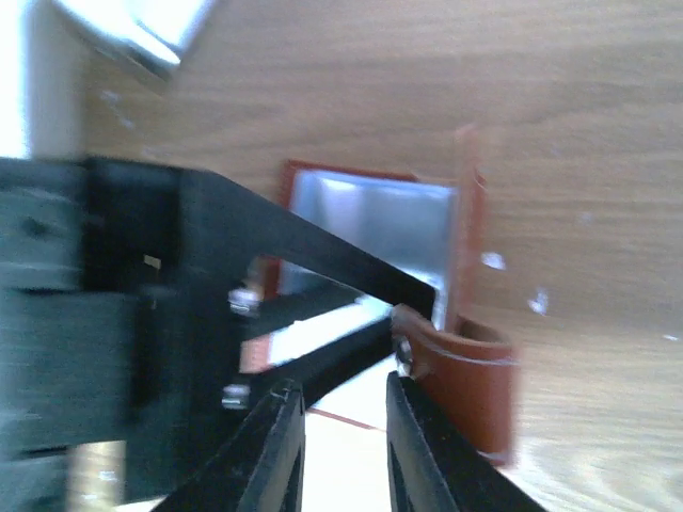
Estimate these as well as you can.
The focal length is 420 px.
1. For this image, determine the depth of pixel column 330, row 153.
approximately 17.7 centimeters
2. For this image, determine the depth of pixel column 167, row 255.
approximately 8.3 centimeters
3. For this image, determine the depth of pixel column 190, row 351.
approximately 7.8 centimeters
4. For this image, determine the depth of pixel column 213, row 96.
approximately 19.5 centimeters
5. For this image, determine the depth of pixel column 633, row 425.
approximately 14.3 centimeters
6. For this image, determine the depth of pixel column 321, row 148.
approximately 17.9 centimeters
